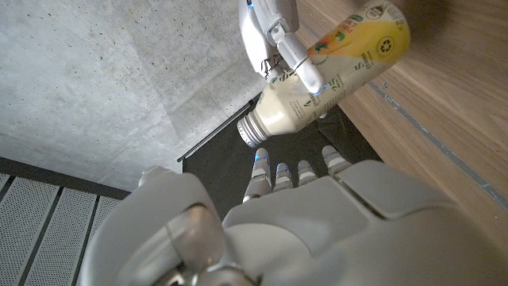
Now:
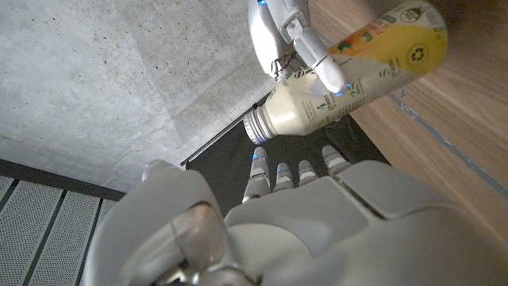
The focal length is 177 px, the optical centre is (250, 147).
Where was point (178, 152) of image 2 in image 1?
[174, 148]
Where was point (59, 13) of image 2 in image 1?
[54, 9]
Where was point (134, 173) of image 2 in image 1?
[131, 170]
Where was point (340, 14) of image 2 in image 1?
[329, 11]
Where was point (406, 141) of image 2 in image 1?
[390, 131]
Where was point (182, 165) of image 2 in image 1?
[179, 162]
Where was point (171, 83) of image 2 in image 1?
[167, 79]
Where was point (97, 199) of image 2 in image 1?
[94, 195]
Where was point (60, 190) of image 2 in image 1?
[57, 187]
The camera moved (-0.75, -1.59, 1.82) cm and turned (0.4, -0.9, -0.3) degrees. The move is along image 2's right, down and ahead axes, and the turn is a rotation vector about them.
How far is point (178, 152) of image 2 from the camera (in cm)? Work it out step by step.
In image 1: (174, 148)
Lens distortion: small
With the camera's turn undone = (174, 148) rotated by (-0.4, 0.9, 0.3) degrees = (177, 149)
Disparity in y = 149 - 152 = -3 px, too small to triangulate
Depth by eye ≈ 119.8 cm
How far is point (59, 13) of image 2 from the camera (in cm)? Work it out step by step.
In image 1: (54, 9)
Lens distortion: small, but non-square pixels can throw off triangulation
Depth by eye ≈ 59.4 cm
